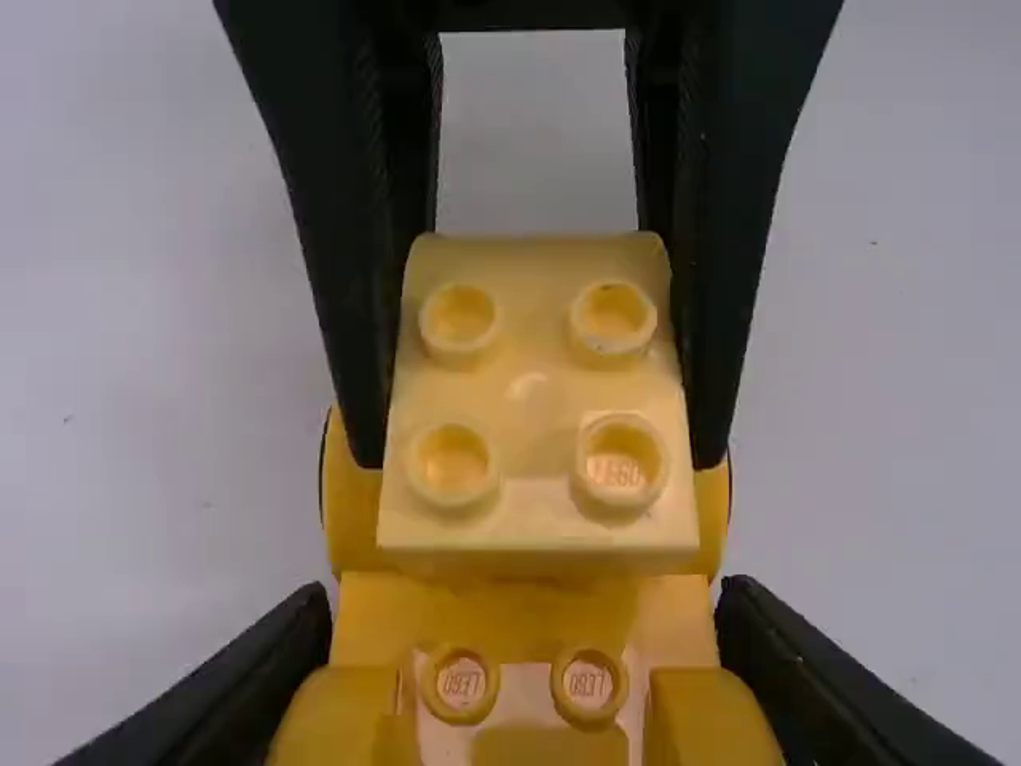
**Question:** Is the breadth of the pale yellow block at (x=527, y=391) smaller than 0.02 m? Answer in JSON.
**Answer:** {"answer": false}

